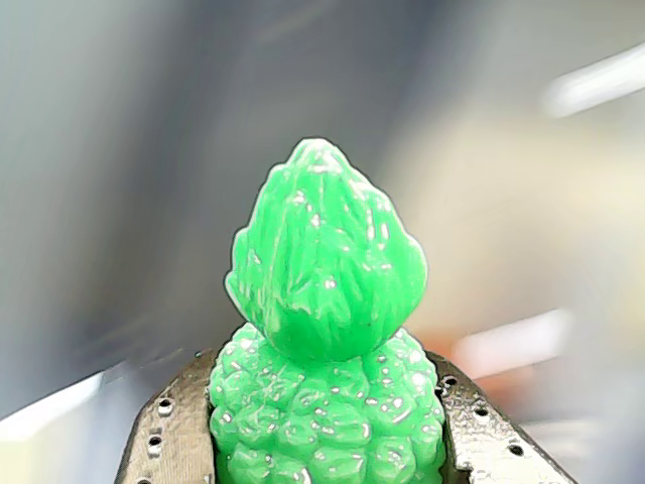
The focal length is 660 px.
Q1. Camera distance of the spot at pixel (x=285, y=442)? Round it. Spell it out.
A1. ten centimetres

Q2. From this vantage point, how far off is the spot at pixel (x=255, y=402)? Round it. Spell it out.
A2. eleven centimetres

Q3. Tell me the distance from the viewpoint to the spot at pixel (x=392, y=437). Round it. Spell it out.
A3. ten centimetres

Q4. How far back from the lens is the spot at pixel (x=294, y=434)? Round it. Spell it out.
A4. ten centimetres

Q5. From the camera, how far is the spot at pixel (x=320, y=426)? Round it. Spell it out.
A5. ten centimetres

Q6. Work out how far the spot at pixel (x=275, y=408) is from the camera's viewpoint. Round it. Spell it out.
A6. eleven centimetres

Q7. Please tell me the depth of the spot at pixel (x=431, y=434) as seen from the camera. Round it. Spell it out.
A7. eleven centimetres

